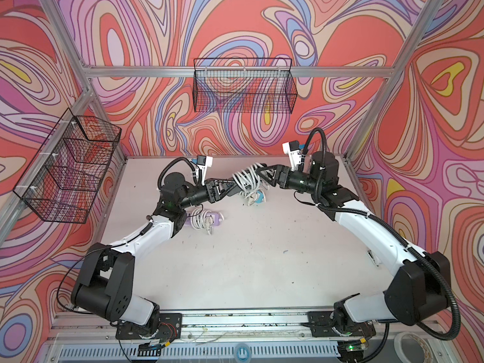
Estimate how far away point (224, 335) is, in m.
0.738
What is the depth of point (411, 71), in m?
0.850
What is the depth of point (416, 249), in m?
0.453
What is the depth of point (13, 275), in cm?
62.1
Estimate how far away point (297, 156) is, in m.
0.704
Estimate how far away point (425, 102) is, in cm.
78.7
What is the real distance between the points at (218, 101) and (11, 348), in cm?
102.3
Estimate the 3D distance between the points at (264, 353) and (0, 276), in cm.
73.9
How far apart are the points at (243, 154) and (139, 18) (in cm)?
72.6
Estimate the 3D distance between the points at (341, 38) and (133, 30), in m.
0.736
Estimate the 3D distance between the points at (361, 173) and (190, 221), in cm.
85.8
